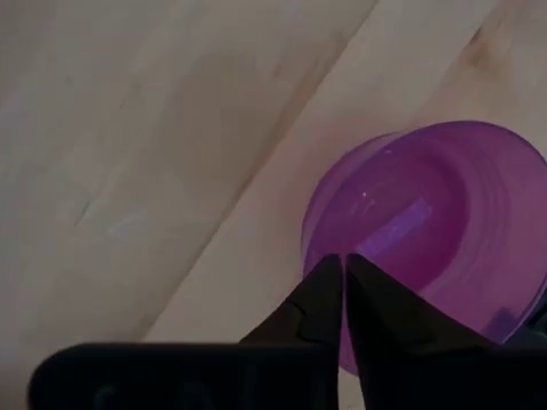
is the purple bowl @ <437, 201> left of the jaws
No.
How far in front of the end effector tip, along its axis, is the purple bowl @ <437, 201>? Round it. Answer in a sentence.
Only counting the approach direction, the purple bowl @ <437, 201> is forward of the fingertip plane by 8 cm.
